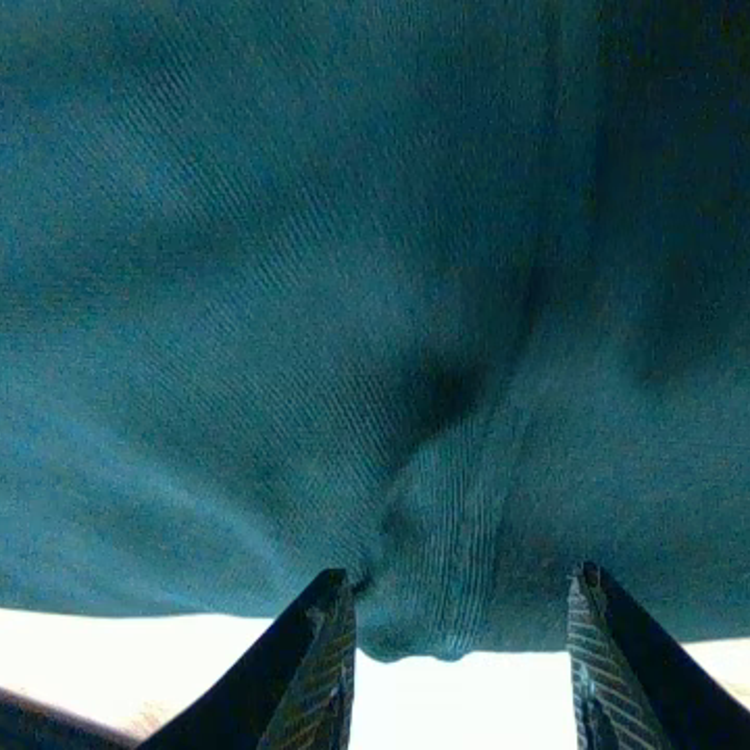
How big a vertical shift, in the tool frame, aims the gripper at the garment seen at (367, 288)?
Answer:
up: 3.0 cm
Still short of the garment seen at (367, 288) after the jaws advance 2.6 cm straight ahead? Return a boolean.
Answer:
true
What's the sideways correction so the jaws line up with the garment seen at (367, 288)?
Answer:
left: 1.8 cm
